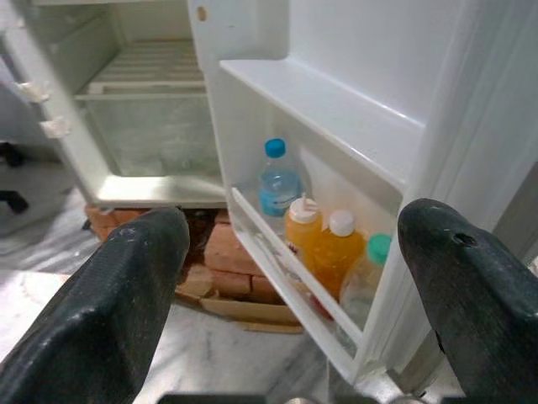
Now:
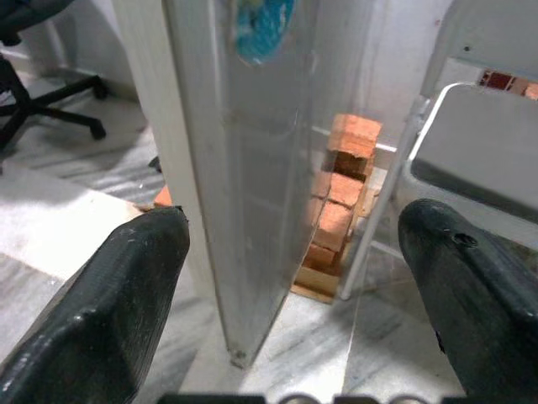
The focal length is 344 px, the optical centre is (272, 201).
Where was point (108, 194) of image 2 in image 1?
[40, 272]
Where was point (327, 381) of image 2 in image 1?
out of view
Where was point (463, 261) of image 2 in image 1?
on the gripper
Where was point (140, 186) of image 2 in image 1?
[76, 254]
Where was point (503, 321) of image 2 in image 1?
on the gripper
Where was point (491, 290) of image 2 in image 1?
on the gripper
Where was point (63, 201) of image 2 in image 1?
out of view
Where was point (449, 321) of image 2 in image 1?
on the gripper
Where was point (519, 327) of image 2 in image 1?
on the gripper
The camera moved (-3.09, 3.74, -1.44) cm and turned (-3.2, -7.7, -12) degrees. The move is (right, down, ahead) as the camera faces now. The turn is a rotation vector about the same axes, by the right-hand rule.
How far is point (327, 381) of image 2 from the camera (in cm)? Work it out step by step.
Match in image 1: out of view, so can't triangulate
Depth by eye ≈ 70.8 cm
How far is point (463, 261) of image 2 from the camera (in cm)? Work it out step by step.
Match in image 1: it moves with the camera, so can't triangulate
Depth by eye ≈ 7.0 cm
